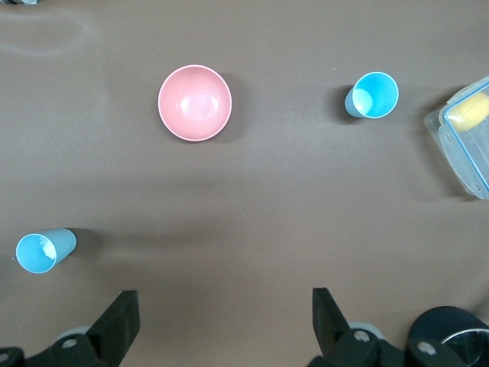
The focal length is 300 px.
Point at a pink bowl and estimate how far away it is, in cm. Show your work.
Pixel: (194, 99)
Edges: (194, 65), (194, 141)
Apparent span = 141 - 65 = 76 px
True span ~ 13.6 cm
Distance = focal length * true span / apparent span = 300 * 13.6 / 76 = 53.7 cm
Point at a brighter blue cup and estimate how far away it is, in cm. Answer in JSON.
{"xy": [41, 250], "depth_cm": 59.9}
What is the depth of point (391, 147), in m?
0.580
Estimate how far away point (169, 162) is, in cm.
60.2
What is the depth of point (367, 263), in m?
0.609
